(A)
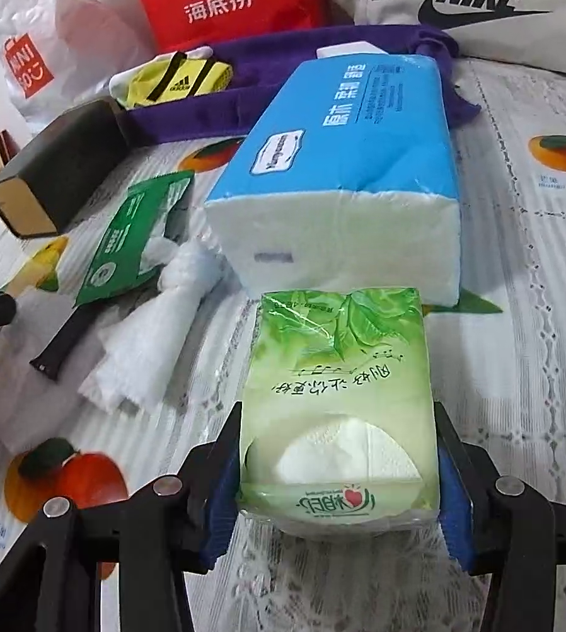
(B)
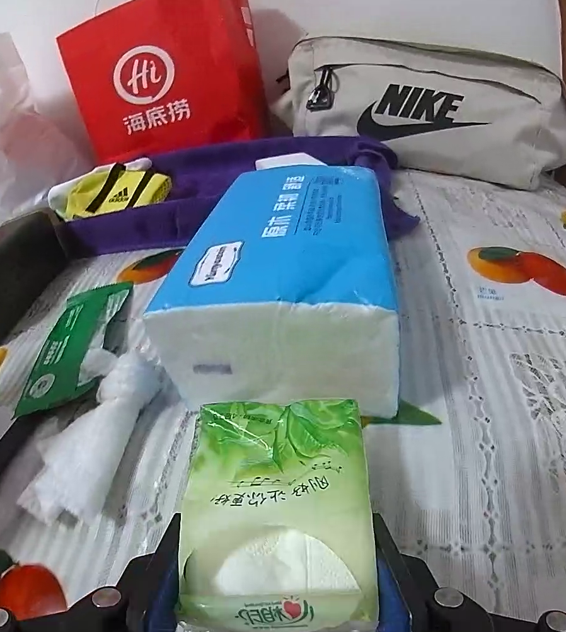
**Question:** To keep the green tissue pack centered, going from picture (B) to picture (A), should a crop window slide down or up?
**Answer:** up

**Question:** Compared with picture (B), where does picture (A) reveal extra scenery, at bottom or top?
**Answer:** bottom

